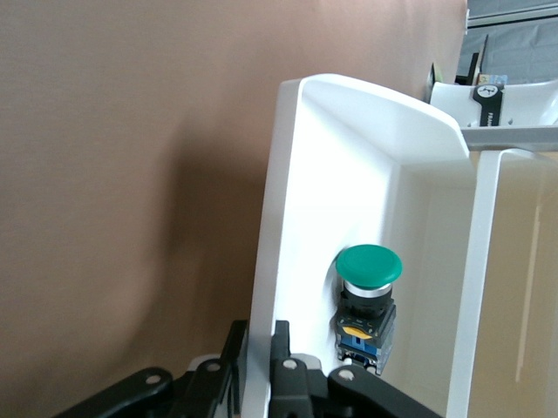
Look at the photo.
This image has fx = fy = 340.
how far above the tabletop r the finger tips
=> 68 millimetres.
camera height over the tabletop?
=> 156 millimetres.
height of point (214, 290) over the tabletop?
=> 0 millimetres.
